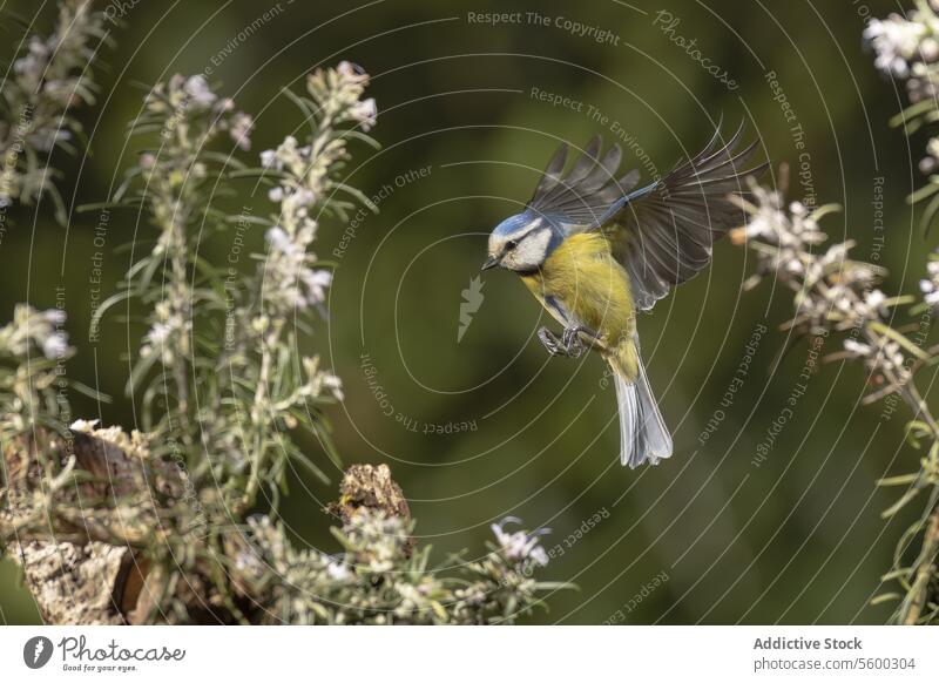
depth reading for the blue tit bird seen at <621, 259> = 59 cm
